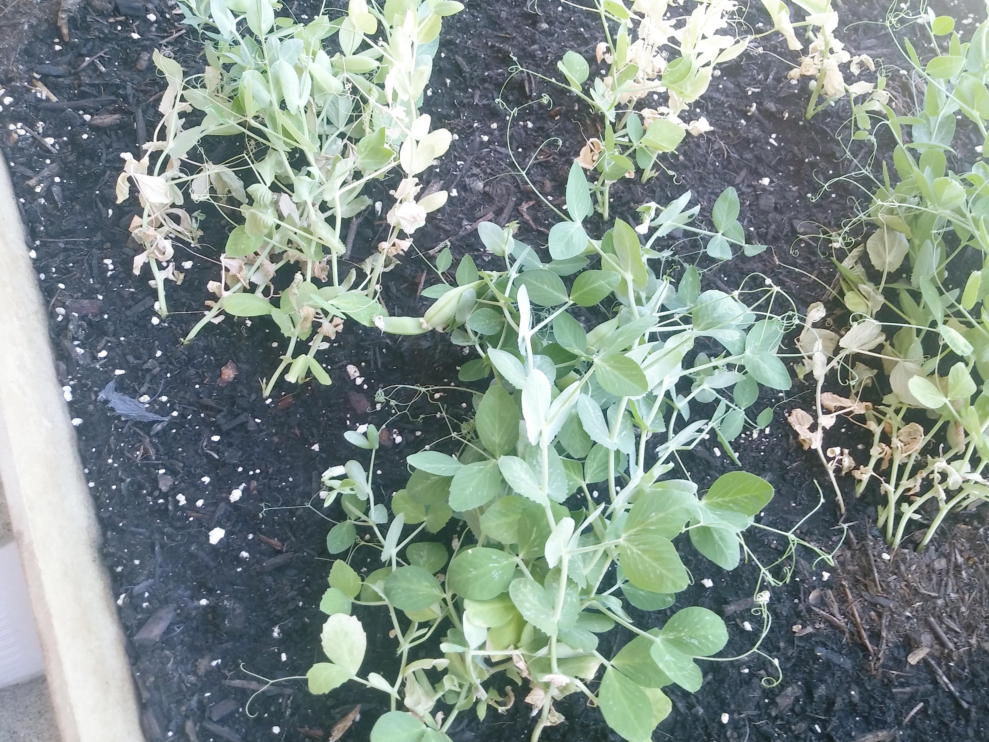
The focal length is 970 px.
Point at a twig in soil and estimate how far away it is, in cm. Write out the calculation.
Pixel: (857, 619)
Opposite edges: (842, 579), (873, 658)
Size in the image = √((873 - 842)² + (658 - 579)²) = 85 px
Physical size ≈ 4.7 cm
Distance from the camera = focal length · physical size / size in the image = 970 · 4.7 / 85 = 53.6 cm
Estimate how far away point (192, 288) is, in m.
0.566
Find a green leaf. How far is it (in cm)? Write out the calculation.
Pixel: (626, 706)
Opposite edges: (606, 671), (646, 741)
Size in the image = √((646 - 606)² + (741 - 671)²) = 81 px
Physical size ≈ 3.6 cm
Distance from the camera = focal length · physical size / size in the image = 970 · 3.6 / 81 = 43.1 cm
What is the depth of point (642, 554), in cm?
43.7
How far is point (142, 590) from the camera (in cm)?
51.0
